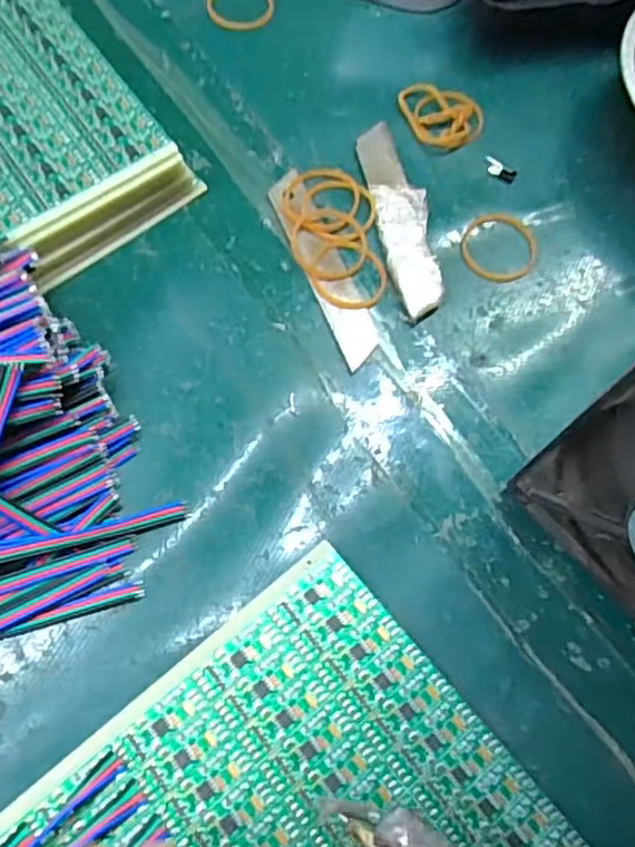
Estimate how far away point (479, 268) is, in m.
0.29
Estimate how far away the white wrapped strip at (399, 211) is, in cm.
29.2
